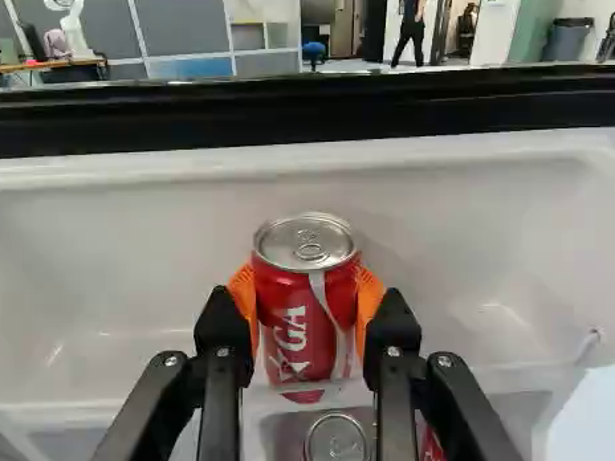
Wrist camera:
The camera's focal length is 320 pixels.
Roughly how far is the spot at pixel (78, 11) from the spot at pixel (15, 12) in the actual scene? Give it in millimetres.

669

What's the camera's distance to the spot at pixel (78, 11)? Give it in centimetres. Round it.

208

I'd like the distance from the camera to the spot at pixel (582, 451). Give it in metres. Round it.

0.72

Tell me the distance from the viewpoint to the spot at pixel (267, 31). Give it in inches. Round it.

137

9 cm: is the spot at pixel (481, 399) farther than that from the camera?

Yes.

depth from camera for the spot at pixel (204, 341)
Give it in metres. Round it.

0.14

